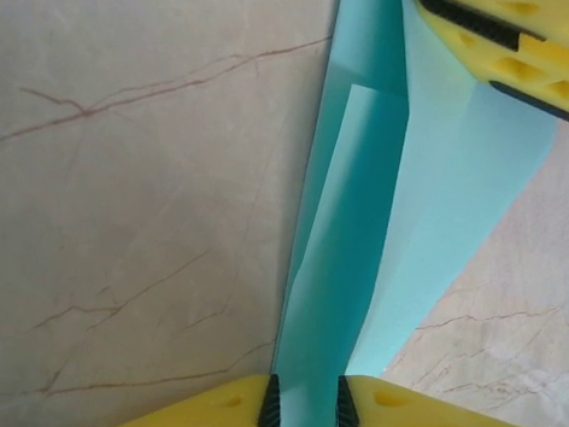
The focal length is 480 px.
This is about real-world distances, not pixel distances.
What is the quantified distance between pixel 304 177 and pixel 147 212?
1.20 inches

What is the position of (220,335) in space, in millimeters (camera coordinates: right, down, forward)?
(-11, 22, 85)

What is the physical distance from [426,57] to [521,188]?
6.9 centimetres

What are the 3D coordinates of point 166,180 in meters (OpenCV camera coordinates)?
(-0.018, -0.005, 0.073)

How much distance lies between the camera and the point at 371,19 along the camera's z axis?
0.294 feet

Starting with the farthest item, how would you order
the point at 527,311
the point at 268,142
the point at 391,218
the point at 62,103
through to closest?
the point at 527,311 → the point at 391,218 → the point at 268,142 → the point at 62,103

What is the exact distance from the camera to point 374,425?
67mm

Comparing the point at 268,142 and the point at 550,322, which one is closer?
the point at 268,142

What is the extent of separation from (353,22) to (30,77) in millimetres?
56

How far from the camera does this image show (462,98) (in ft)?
0.368

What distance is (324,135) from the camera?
0.294 feet

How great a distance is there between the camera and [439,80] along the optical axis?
0.340 feet

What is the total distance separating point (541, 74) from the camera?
9.6 centimetres

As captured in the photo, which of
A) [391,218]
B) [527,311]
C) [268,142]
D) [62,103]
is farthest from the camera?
[527,311]

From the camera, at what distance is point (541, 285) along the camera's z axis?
6.74 inches

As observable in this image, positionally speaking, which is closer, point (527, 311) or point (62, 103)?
point (62, 103)

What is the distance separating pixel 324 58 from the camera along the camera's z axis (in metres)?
0.086

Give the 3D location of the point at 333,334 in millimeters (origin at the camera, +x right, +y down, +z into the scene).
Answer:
(11, 26, 103)

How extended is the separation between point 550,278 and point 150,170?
6.40 inches

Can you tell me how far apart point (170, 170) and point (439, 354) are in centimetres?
10.0

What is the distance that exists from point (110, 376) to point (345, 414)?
39mm

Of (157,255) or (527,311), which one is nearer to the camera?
(157,255)

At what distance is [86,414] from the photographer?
0.072 m
